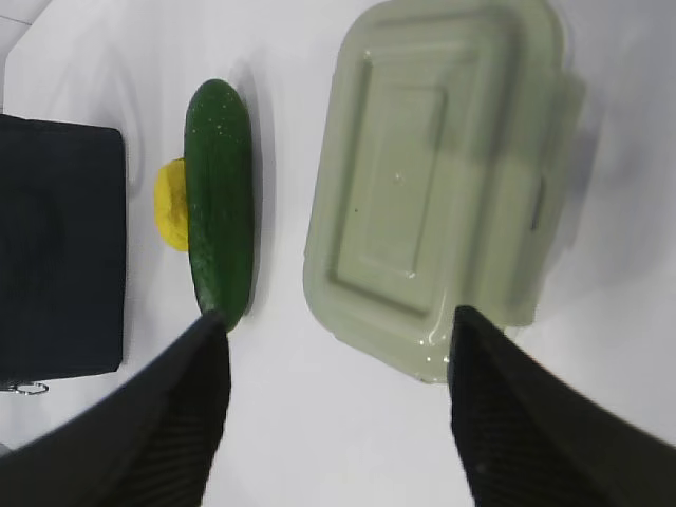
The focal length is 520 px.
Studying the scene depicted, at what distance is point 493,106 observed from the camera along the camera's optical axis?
0.554 ft

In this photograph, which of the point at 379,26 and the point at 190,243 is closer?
the point at 379,26

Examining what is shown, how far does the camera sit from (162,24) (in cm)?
47.4

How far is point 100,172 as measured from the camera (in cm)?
48.3

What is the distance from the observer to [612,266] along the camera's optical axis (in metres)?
0.20

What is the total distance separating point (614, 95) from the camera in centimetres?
19.9

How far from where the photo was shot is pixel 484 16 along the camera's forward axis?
0.17 meters

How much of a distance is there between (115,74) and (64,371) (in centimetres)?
30.1

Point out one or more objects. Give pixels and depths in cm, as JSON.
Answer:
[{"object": "lunch box", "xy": [433, 181], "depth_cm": 18.6}]

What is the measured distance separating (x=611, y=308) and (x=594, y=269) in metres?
0.02

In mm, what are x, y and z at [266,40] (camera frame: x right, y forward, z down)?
(-51, 360, -134)

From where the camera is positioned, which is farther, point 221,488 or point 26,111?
point 26,111

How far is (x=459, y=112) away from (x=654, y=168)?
0.07 metres

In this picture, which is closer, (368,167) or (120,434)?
(120,434)

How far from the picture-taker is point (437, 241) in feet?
0.60

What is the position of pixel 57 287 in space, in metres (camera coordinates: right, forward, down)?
(-0.244, 0.450, 0.046)

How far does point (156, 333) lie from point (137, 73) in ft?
0.82

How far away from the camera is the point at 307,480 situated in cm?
31.1
